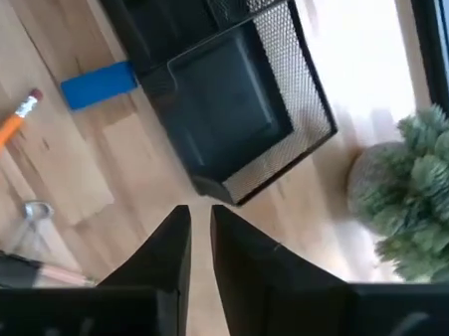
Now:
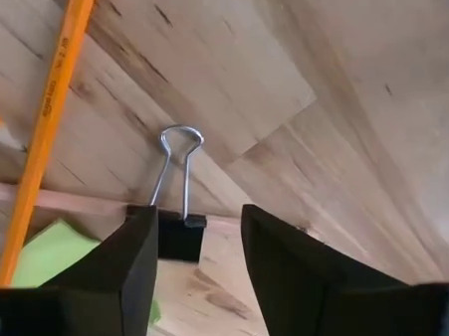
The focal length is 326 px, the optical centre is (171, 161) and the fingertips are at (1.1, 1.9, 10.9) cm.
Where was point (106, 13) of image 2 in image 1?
[17, 136]
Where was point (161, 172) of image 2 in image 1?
[21, 230]
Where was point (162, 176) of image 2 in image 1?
[20, 233]
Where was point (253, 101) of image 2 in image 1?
[82, 196]
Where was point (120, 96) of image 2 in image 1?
[10, 178]
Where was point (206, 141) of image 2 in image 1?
[53, 213]
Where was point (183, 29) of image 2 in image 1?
[55, 153]
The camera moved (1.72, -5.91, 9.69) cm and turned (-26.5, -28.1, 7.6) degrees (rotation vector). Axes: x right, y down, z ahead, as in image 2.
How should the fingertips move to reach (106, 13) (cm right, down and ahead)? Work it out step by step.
Same point in image 1: (17, 136)
Lens distortion: small
With the camera's turn undone = (17, 136) rotated by (26.5, 28.1, -7.6) degrees = (168, -12)
Shift in x = 168 - 106 = 62 px
Pixels from centre = 168 - 171 = -3 px
Depth = (focal length * move right - pixels from centre * move ahead) / shift = (326 * 1.72 - (-3) * 9.69) / 62 = (560.72 - (-29.07)) / 62 = 589.79 / 62 = 9.5 cm
Right of the camera = (x - centre x) * depth / focal length = (106 - 171) * 9.5 / 326 = -1.9 cm
Down from the camera = (y - centre y) * depth / focal length = (13 - 161) * 9.5 / 326 = -4.3 cm
Offset = (right, down, depth) - fingertips = (-1.9, -4.3, 9.5) - (1.1, 1.9, 10.9) = (-3.0, -6.2, -1.4) cm
Between the fingers? no
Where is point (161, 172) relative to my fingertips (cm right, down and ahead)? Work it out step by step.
Same point in image 1: (21, 230)
Lens distortion: small
With the camera's turn undone = (21, 230) rotated by (26.5, 28.1, -7.6) degrees = (192, 82)
Shift in y = 82 - 172 = -90 px
Pixels from centre = 82 - 161 = -79 px
Depth = (focal length * move down - pixels from centre * move ahead) / shift = (326 * (-5.91) - (-79) * 9.69) / (-90) = (-1926.66 - (-765.51)) / (-90) = -1161.15 / (-90) = 12.9 cm
Right of the camera = (x - centre x) * depth / focal length = (161 - 171) * 12.9 / 326 = -0.4 cm
Down from the camera = (y - centre y) * depth / focal length = (172 - 161) * 12.9 / 326 = 0.4 cm
Offset = (right, down, depth) - fingertips = (-0.4, 0.4, 12.9) - (1.1, 1.9, 10.9) = (-1.5, -1.5, 2.0) cm
Between the fingers? no
